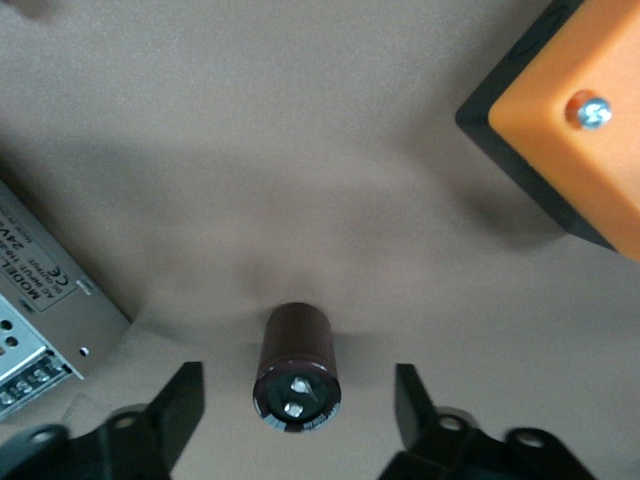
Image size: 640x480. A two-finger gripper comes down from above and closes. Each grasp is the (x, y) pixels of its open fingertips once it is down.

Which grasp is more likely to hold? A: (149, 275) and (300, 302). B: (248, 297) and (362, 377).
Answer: B

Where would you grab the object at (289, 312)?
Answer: [[232, 348], [361, 351]]

